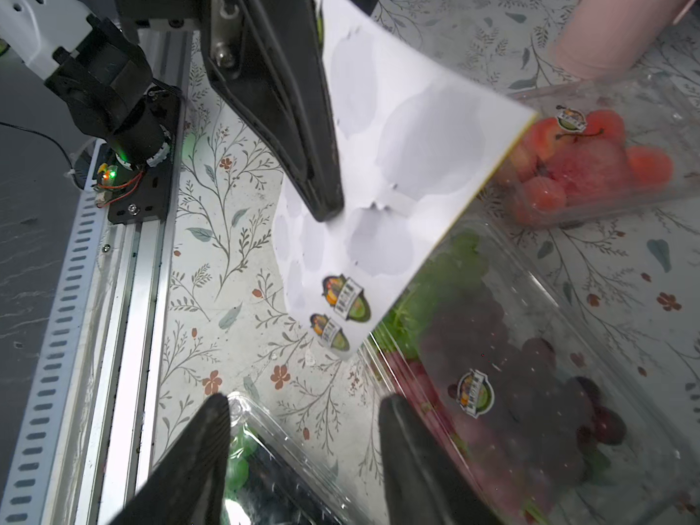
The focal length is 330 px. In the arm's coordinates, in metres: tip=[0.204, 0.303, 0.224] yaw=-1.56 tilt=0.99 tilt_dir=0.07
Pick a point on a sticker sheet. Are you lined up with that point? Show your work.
Sticker sheet: pixel (429, 131)
Spot straight below the gripper: (330, 425)
Gap right in the image ≈ 0.026 m
Gap up in the image ≈ 0.044 m
Image right, in the arm's axes = (cos(yaw), sin(yaw)) = (cos(-1.56), sin(-1.56)) = (0.011, -1.000)
Image up, in the arm's axes = (-sin(yaw), cos(yaw)) = (1.000, 0.011)
Move = gap right · image right + gap up · image up = 0.026 · (0.011, -1.000) + 0.044 · (1.000, 0.011) = (0.044, -0.026) m
Goal = tip + move = (0.204, 0.303) + (0.044, -0.026) = (0.248, 0.277) m
Length of the move = √(0.044² + (-0.026)²) = 0.051 m
Lined up (within 0.02 m)? 0.051 ≥ 0.02, so no
